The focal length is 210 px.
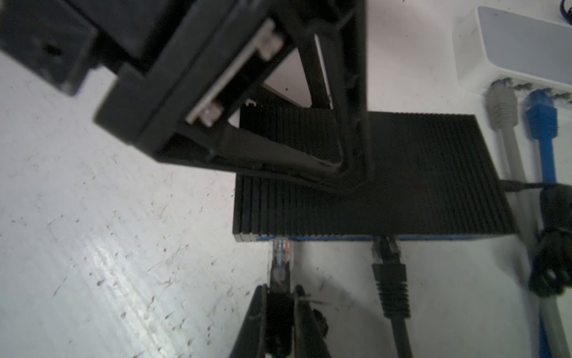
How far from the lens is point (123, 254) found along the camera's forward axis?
0.109 meters

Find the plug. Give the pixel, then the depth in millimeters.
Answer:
(280, 254), 100 millimeters

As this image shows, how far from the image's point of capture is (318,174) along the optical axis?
0.083m

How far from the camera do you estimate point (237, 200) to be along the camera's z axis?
9.9 cm

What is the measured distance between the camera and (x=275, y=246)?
10.2 centimetres

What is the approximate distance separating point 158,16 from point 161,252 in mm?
106

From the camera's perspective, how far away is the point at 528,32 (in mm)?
170

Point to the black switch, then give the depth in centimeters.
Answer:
[404,171], 11.4 centimeters

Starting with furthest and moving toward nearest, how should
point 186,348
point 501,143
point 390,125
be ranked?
point 501,143
point 390,125
point 186,348

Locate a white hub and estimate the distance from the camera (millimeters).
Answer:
(519,46), 163 millimeters

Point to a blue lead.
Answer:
[542, 118]

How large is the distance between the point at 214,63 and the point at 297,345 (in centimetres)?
7.7

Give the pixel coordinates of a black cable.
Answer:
(389, 276)

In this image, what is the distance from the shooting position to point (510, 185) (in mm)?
137

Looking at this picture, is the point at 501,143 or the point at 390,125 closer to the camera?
the point at 390,125

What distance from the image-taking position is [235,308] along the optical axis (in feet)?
0.351

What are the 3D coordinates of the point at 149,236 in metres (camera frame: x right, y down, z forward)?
(-0.074, 0.029, 0.113)

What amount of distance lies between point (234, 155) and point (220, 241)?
68mm

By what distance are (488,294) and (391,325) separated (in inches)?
2.66

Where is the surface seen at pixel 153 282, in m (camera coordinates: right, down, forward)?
(-0.067, 0.049, 0.106)

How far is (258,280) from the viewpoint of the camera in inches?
4.42

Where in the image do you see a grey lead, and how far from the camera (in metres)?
(502, 118), 0.155 metres

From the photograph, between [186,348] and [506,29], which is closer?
[186,348]
